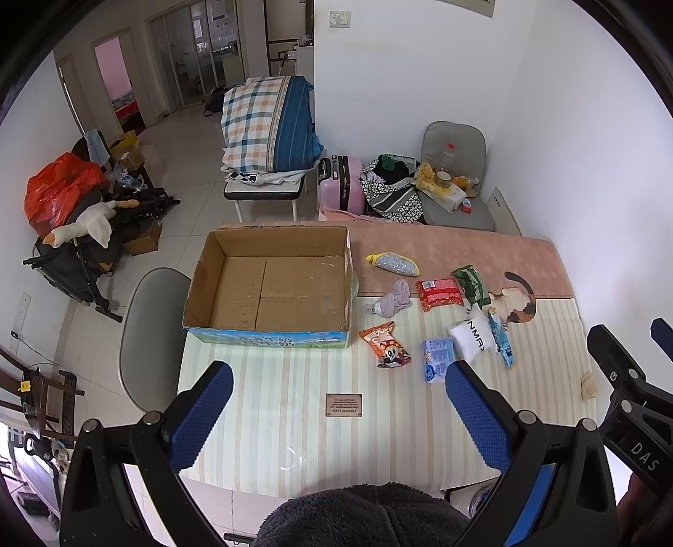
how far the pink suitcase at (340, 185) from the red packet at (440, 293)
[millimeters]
802 millimeters

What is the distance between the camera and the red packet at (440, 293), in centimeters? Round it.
59 centimeters

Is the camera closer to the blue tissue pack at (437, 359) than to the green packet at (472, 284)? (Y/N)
Y

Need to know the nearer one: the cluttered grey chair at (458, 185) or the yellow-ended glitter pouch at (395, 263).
The yellow-ended glitter pouch

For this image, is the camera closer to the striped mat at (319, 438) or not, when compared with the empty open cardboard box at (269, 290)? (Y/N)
Y

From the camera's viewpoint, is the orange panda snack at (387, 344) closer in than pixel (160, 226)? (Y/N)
Y

